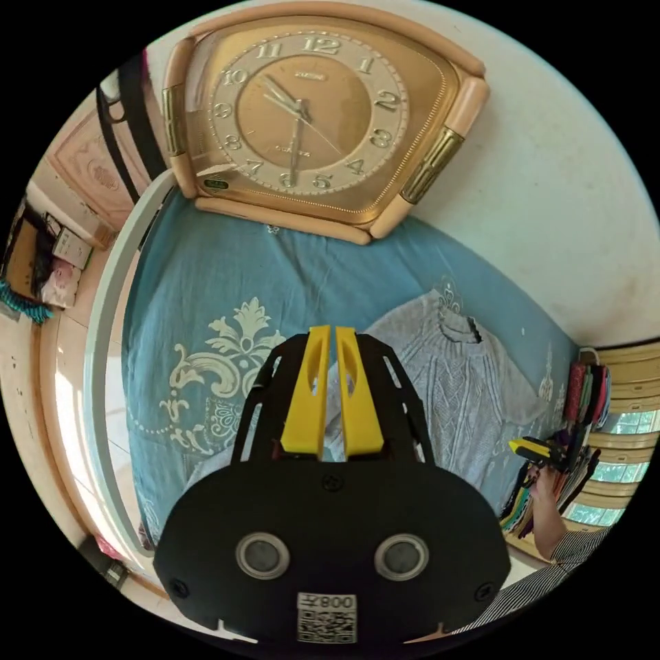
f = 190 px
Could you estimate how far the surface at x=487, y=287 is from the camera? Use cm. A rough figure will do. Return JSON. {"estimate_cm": 40}
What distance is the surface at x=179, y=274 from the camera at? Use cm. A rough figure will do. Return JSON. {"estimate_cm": 24}
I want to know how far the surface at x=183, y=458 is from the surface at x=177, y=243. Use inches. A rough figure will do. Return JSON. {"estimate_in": 14}
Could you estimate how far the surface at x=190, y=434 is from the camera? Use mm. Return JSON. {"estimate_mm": 229}
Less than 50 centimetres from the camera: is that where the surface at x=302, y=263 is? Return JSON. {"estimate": true}
